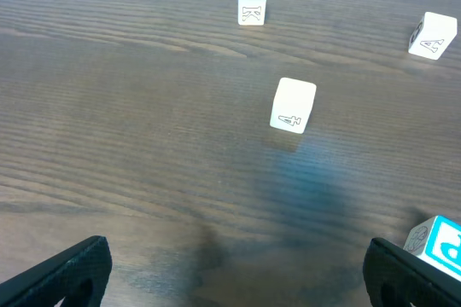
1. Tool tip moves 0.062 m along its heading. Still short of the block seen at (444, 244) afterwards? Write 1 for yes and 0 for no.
0
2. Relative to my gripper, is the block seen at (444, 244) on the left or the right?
right
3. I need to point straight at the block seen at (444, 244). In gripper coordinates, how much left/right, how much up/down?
right: 0.120 m; down: 0.043 m
